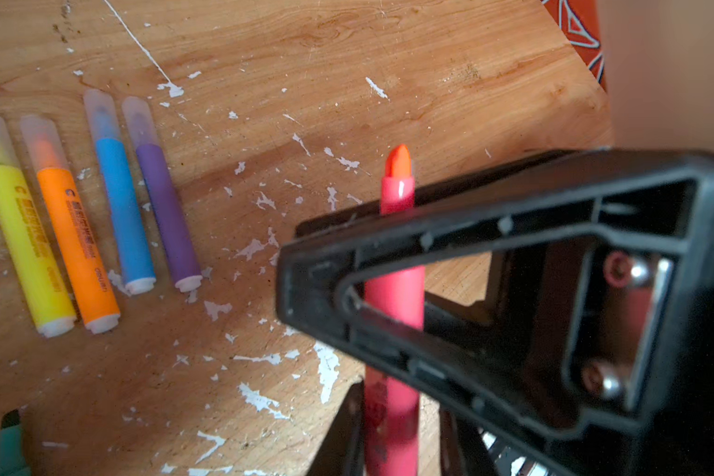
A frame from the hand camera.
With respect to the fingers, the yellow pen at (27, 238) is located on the left.
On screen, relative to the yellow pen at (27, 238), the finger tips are lower.
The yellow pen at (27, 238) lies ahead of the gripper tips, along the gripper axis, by 9.3 cm.
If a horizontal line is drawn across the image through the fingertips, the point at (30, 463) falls below it.
